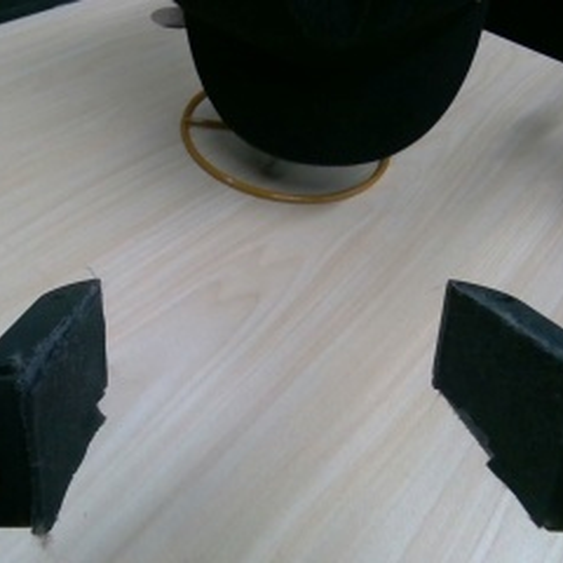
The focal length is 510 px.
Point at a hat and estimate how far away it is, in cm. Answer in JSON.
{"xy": [331, 76], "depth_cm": 27.1}
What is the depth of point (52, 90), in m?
0.40
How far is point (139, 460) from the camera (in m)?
0.23
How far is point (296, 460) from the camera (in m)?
0.23
